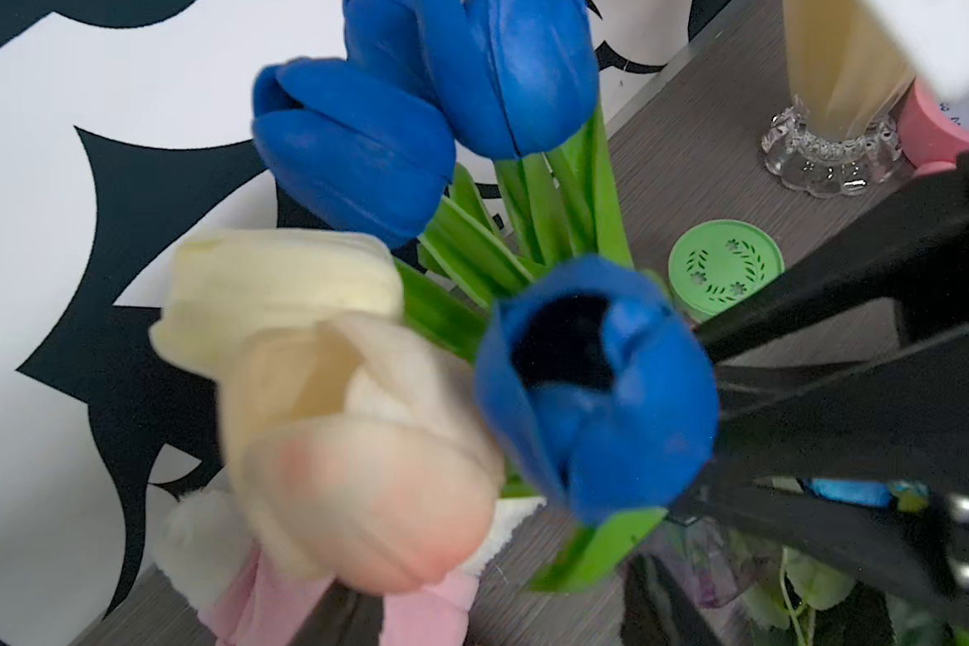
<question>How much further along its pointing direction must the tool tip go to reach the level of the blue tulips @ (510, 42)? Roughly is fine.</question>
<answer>about 6 centimeters</answer>
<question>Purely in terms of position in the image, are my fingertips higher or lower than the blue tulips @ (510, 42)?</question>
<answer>lower</answer>
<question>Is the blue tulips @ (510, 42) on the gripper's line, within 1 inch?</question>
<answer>no</answer>
